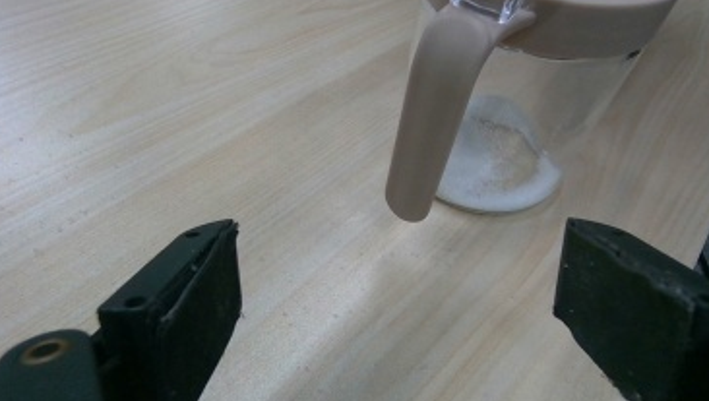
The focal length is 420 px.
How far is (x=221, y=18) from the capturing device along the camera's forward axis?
10.80 inches

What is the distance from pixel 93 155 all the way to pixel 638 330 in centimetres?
20.9

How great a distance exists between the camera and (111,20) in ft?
0.863

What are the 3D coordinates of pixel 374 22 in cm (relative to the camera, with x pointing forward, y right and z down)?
(28.6, 1.4, -12.0)

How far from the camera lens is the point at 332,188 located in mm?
187

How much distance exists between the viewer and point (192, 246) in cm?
8.0

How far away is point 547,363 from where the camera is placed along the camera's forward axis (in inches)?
5.56

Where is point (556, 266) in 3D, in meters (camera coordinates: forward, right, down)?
(0.168, 0.083, 0.027)

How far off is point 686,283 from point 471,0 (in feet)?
0.263

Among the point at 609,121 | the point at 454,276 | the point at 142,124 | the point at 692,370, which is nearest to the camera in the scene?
the point at 692,370

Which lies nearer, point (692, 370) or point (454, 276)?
point (692, 370)

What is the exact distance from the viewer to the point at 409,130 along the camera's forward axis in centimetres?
12.5

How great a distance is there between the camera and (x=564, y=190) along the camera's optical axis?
19.5 centimetres

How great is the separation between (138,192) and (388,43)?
0.174 metres

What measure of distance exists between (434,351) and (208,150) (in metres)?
0.133

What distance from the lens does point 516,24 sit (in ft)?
0.360

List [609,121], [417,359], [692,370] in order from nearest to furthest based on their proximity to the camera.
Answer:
[692,370], [417,359], [609,121]

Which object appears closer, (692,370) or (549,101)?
(692,370)

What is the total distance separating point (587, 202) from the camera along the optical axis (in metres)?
0.191

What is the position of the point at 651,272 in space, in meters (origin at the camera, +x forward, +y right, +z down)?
(0.069, 0.050, 0.012)

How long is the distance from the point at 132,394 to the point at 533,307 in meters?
0.137

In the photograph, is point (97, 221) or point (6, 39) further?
point (6, 39)

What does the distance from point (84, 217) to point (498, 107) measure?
0.164 meters
